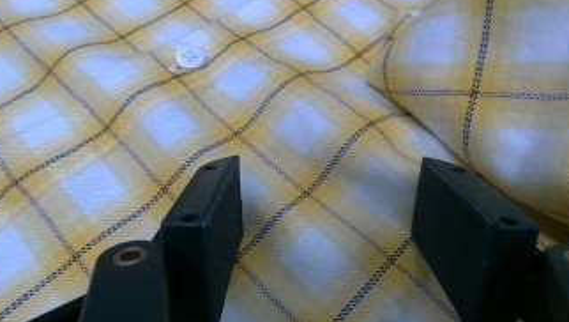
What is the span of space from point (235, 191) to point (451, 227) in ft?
0.154

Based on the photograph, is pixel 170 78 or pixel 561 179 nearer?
pixel 561 179

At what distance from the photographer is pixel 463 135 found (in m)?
0.105

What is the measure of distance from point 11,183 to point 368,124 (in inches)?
4.39

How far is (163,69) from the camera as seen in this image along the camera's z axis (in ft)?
0.448

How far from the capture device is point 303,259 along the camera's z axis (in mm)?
102

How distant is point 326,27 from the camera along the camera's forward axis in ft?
0.490

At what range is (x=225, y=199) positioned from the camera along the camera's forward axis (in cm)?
8.0

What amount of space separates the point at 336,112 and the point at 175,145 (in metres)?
0.052

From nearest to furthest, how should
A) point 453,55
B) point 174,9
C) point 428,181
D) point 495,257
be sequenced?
point 495,257, point 428,181, point 453,55, point 174,9

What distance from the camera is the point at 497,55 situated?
9.9 cm

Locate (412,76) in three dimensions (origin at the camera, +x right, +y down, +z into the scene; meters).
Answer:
(0.039, -0.025, 0.115)

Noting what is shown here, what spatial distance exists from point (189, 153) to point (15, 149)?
0.189ft

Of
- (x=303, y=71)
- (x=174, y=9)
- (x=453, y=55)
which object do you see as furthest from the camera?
(x=174, y=9)

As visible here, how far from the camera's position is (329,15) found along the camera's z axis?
0.153m

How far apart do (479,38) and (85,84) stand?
12.7 cm

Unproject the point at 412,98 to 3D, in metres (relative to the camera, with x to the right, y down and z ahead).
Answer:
(0.039, -0.019, 0.117)

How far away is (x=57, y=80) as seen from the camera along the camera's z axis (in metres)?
0.140

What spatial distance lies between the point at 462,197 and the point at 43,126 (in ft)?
0.424

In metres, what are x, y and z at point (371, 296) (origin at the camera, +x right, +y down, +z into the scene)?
(0.023, 0.035, 0.097)

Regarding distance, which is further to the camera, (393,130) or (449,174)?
(393,130)

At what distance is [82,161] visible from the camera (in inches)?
4.81
